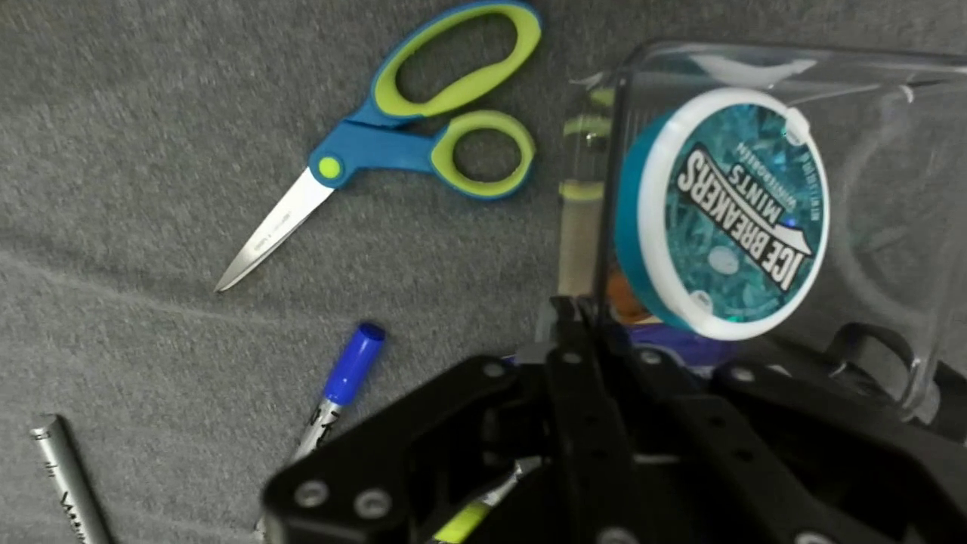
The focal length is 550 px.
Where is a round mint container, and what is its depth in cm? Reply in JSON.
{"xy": [723, 193], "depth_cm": 16.4}
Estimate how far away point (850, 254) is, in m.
0.277
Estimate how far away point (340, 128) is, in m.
0.254
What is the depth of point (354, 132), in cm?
25.4
